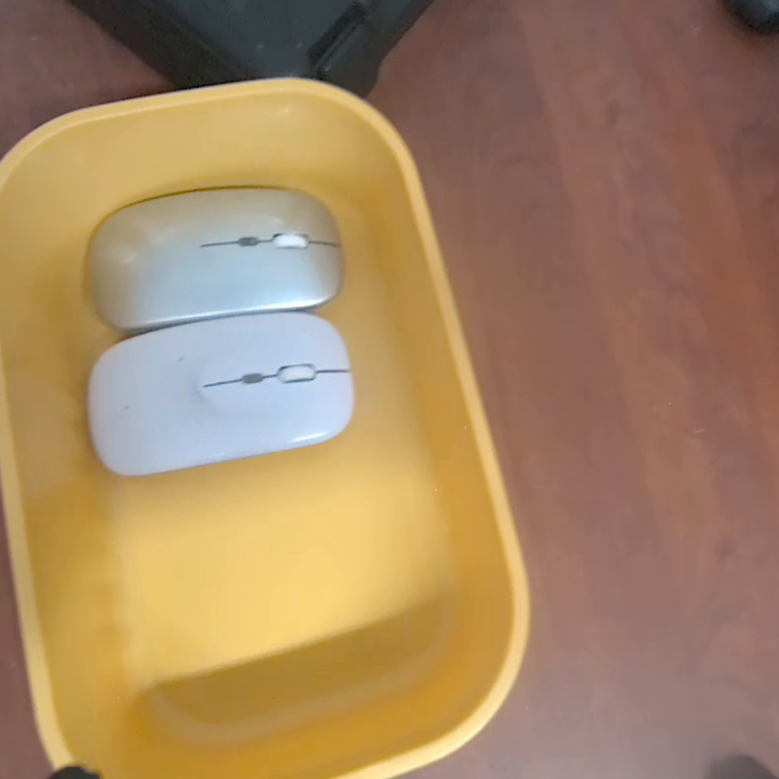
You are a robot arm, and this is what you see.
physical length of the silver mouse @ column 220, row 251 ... 11.0 centimetres
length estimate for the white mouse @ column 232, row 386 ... 11.0 centimetres
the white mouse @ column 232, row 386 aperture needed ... 5.6 centimetres
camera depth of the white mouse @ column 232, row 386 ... 27.5 centimetres
